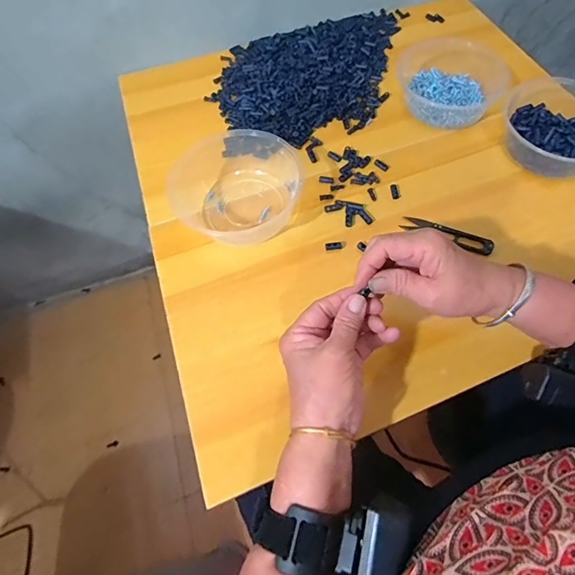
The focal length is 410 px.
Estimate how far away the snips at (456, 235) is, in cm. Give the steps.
Opposite edges: (404, 219), (493, 249)
Physical size ≈ 10.5 cm
Apparent size = √((493 − 404)² + (249 − 219)²) = 94 px
Distance from the camera = focal length × physical size ÷ apparent size = 410 × 10.5 ÷ 94 = 45.8 cm
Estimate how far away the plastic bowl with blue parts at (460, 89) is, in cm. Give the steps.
Opposite edges: (396, 74), (510, 74)
Physical size ≈ 15.6 cm
Apparent size = 510 − 396 = 114 px
Distance from the camera = focal length × physical size ÷ apparent size = 410 × 15.6 ÷ 114 = 56.1 cm
